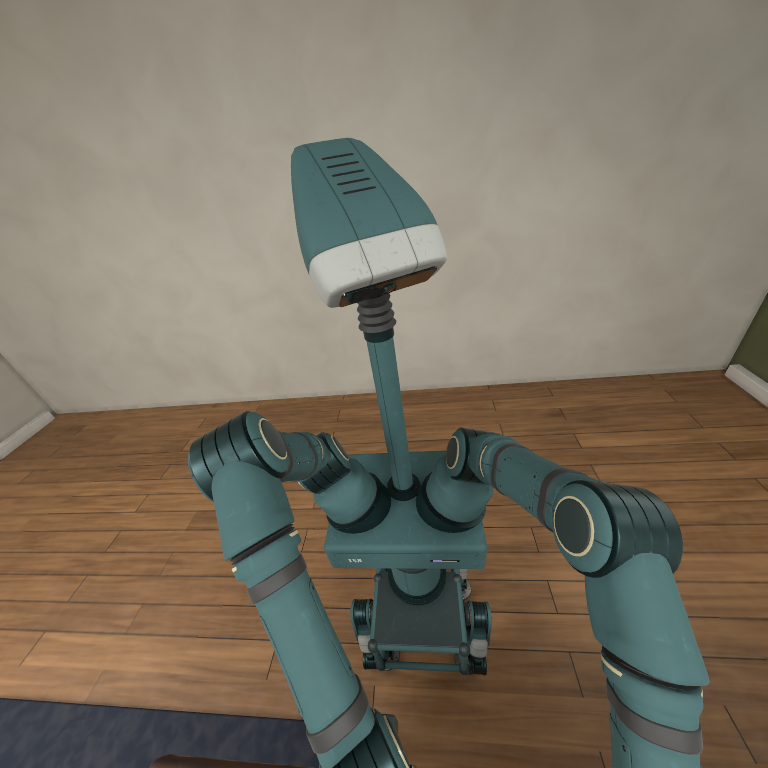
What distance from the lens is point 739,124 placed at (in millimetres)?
1673

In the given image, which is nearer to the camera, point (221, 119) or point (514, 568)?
point (514, 568)

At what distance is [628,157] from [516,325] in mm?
1062

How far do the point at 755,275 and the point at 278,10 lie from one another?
10.037 feet

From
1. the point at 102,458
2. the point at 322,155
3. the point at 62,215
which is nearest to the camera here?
the point at 322,155

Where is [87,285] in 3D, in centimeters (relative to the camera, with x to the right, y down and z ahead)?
(-218.1, -72.5, 244.5)

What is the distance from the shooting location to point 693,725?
27.0 centimetres

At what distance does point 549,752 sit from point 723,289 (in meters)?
2.669

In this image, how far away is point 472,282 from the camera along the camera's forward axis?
2.231m

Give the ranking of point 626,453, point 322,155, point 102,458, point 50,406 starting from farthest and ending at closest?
point 50,406, point 102,458, point 626,453, point 322,155

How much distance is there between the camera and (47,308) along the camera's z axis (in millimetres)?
2584

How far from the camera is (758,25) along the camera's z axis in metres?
1.476

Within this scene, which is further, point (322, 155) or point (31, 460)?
point (31, 460)

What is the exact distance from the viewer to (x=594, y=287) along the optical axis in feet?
7.196

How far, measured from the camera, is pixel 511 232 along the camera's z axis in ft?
6.680

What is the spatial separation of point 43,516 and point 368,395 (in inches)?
92.89

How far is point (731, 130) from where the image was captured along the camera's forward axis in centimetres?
168.8

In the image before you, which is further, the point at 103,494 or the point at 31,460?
the point at 31,460

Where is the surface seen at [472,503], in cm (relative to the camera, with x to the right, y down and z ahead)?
(19.6, 26.5, 73.8)

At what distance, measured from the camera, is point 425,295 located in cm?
230.7

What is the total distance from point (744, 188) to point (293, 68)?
249.1 centimetres

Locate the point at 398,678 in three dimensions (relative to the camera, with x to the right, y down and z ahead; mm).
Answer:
(56, 1147, 1295)

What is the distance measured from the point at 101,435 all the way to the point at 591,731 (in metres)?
3.675
